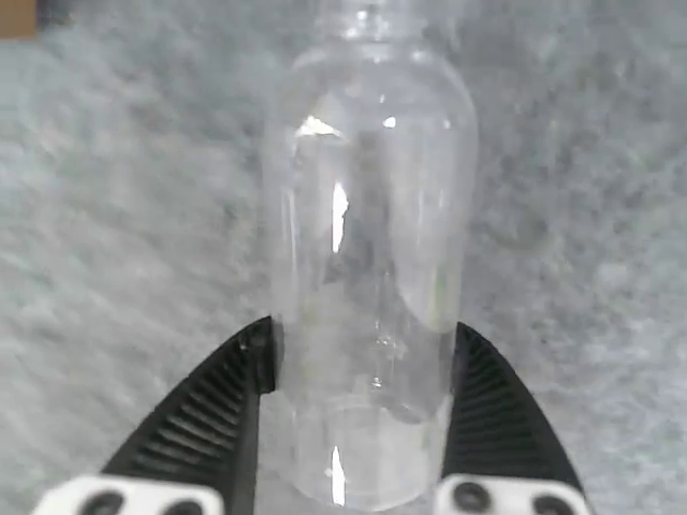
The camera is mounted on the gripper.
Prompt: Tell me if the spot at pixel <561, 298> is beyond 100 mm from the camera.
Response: Yes

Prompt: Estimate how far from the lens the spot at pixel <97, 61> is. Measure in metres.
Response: 0.110 m

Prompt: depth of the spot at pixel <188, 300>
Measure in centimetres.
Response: 13.3 cm

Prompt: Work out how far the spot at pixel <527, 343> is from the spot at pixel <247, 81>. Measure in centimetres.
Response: 10.3 cm

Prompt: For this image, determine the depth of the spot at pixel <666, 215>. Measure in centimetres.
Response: 12.4 cm

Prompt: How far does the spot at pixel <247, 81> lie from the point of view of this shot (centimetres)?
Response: 11.2 cm

